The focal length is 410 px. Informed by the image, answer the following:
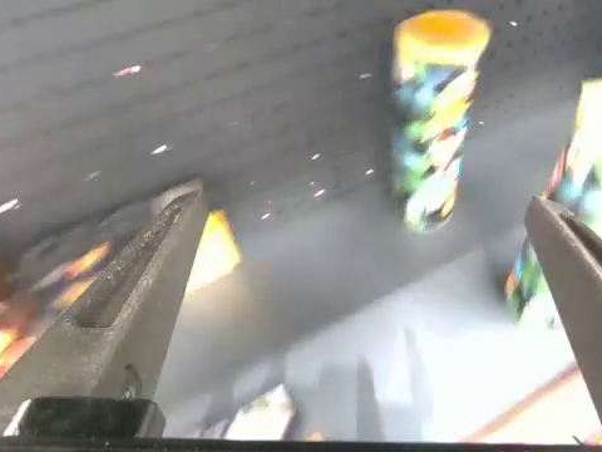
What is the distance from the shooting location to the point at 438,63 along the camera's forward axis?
0.317 m

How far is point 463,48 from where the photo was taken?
309 mm

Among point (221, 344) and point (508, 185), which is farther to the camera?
point (508, 185)

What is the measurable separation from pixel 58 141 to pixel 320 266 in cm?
25.1

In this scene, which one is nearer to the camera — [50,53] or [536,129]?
[50,53]

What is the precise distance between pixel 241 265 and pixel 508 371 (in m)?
0.271

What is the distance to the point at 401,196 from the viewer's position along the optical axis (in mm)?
427

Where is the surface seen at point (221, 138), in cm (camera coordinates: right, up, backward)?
(-7.2, 8.0, -38.7)

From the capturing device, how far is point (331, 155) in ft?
1.487

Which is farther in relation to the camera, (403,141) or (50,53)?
(403,141)

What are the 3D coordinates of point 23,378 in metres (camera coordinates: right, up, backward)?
(-0.045, -0.025, -0.070)

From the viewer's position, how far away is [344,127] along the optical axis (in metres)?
0.437

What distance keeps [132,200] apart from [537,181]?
1.511 feet

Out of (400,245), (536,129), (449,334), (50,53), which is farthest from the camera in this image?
(536,129)

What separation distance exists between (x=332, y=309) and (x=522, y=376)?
0.565 ft

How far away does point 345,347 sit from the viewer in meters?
0.360

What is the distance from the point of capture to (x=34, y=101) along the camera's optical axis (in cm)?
30.7

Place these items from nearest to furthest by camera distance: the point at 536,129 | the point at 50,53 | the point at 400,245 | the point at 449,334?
the point at 50,53 < the point at 449,334 < the point at 400,245 < the point at 536,129

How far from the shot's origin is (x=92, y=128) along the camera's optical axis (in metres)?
0.334

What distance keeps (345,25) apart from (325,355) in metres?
0.294

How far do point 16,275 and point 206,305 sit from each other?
0.525 ft

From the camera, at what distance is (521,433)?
0.299 meters

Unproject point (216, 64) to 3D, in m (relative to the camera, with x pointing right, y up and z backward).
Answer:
(-0.068, 0.132, -0.344)
